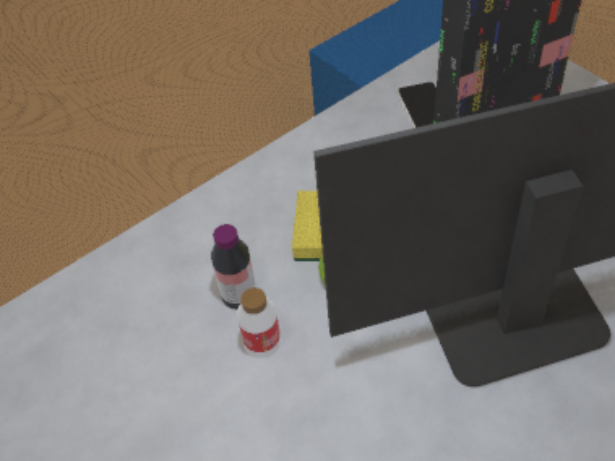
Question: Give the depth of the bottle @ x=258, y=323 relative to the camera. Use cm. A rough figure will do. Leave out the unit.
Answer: 94

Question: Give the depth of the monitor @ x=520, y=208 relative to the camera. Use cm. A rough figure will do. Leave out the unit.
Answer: 82

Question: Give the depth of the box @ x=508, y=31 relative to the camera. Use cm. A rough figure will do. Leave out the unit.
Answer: 100

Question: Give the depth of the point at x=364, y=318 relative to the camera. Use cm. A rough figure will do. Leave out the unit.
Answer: 91

